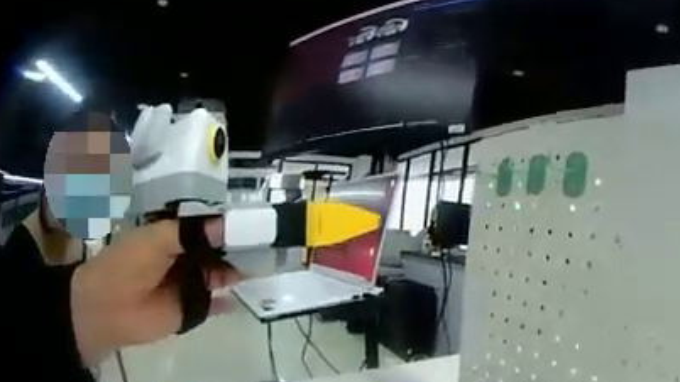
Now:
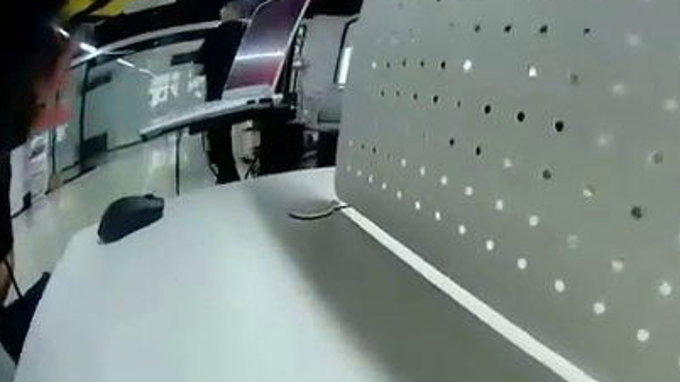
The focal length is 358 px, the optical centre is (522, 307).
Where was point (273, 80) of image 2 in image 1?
[371, 274]
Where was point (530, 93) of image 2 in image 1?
[619, 374]
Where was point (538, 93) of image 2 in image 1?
[624, 375]
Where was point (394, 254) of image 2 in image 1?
out of view
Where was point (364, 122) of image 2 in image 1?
[486, 355]
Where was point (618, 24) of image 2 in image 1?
[669, 337]
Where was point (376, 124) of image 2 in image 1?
[498, 360]
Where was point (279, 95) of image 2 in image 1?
[380, 289]
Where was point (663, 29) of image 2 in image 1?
out of view
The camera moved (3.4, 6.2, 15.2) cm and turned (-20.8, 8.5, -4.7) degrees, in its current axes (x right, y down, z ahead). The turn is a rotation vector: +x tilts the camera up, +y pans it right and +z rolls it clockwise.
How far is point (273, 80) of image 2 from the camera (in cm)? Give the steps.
In image 1: (371, 274)
Lens distortion: too large to triangulate
Depth ≈ 39.4 cm
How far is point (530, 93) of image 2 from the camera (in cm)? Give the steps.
In image 1: (619, 374)
Lens distortion: too large to triangulate
Depth ≈ 16.2 cm
